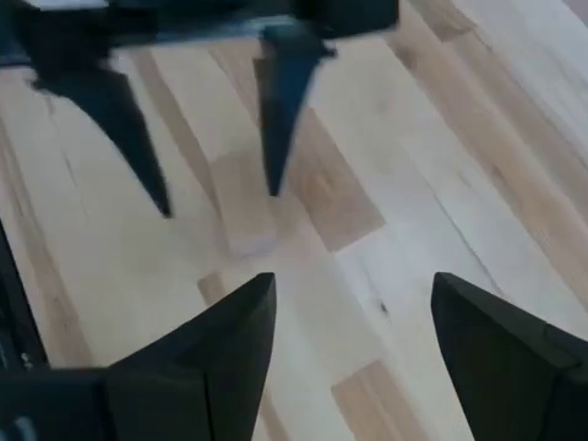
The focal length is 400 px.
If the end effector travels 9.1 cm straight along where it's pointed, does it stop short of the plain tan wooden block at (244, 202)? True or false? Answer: true
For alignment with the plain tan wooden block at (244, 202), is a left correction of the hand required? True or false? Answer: true
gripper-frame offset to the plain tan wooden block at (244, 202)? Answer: 6.3 cm left, then 2.6 cm down, then 16.9 cm forward
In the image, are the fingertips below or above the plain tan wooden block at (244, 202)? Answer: below
